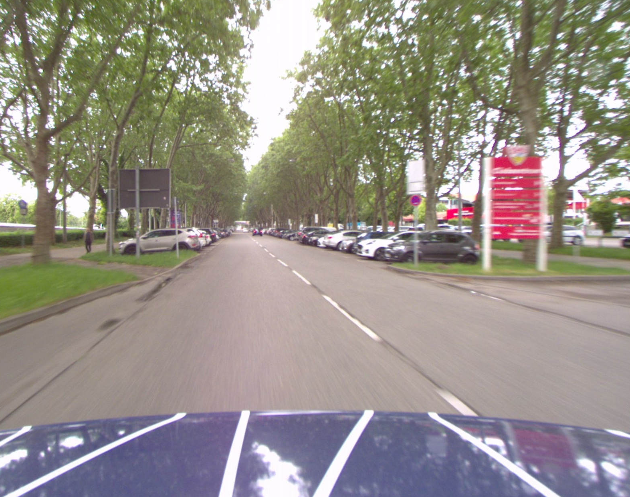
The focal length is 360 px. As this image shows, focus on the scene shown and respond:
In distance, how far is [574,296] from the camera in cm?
1028

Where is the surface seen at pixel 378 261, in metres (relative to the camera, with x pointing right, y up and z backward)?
(2.75, -0.57, -18.35)

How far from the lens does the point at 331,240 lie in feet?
84.1

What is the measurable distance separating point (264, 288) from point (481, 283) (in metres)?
6.57

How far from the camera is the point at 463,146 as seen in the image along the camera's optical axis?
134 ft

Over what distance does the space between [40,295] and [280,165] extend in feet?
159

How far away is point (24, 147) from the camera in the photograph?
85.5ft

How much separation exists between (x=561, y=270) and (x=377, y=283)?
7.28 m

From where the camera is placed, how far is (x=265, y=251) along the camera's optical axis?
24584 mm

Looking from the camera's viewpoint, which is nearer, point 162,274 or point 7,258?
point 162,274

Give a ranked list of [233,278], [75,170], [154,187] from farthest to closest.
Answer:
[75,170], [154,187], [233,278]

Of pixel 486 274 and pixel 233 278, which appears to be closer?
pixel 233 278

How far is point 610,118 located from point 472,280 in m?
13.1

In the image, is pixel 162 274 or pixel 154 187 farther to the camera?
pixel 154 187

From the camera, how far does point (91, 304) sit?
23.3ft

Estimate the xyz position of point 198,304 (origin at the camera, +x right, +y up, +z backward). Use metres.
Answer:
(-2.63, -1.24, -7.75)

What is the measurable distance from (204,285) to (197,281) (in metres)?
0.99

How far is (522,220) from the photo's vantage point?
503 inches

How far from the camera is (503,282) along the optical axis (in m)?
12.0

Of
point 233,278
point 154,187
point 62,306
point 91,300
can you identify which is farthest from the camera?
point 154,187

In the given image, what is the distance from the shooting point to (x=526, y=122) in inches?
570

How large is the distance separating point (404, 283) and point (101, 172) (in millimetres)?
33253

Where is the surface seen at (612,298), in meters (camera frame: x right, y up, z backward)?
(6.74, -1.13, -10.17)
